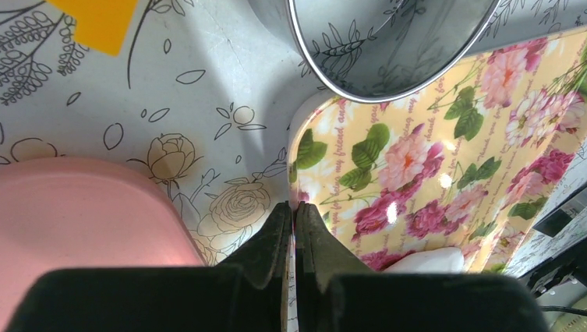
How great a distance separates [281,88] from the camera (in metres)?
0.12

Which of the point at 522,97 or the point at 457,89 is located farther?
the point at 522,97

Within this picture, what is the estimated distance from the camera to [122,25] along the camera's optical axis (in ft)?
0.21

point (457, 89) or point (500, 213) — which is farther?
point (500, 213)

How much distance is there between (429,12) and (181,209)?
11.9cm

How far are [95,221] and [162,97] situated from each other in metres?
0.05

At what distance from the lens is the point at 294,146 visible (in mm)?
126

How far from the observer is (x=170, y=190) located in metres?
0.13

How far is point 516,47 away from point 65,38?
0.18 metres

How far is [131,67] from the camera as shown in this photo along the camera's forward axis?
97mm

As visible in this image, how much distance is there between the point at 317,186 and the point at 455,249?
0.16 metres

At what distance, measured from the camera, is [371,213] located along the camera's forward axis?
18.4 centimetres

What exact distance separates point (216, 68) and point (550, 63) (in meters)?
0.18

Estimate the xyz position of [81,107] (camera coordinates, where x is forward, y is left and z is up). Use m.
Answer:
(0.097, 0.061, 0.017)

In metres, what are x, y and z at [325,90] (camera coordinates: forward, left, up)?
(0.128, -0.012, 0.029)

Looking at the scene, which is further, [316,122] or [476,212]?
[476,212]

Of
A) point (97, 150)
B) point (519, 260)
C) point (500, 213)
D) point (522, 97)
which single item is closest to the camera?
point (97, 150)

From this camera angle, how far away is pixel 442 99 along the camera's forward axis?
15.7 cm

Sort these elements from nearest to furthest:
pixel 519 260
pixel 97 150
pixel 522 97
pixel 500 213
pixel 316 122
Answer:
pixel 97 150
pixel 316 122
pixel 522 97
pixel 500 213
pixel 519 260

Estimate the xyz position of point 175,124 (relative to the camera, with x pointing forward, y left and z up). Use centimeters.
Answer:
(11.2, 3.9, 1.4)

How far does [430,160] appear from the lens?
180mm

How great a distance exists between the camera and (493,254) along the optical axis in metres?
0.31
